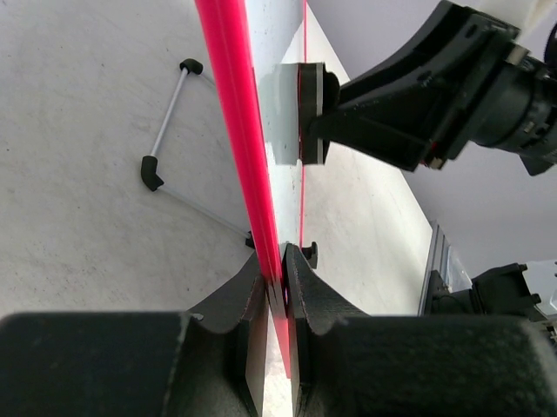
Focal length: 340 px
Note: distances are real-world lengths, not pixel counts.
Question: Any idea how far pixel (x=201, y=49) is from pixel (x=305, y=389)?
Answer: 35.7 cm

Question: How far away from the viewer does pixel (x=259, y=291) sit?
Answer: 9.7 cm

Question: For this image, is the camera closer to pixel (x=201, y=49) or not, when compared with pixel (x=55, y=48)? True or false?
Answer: false

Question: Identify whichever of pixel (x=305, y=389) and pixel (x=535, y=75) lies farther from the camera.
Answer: pixel (x=535, y=75)

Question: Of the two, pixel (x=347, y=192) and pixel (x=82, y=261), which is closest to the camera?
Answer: pixel (x=82, y=261)

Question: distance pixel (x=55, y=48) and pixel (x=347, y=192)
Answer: 37.9 cm

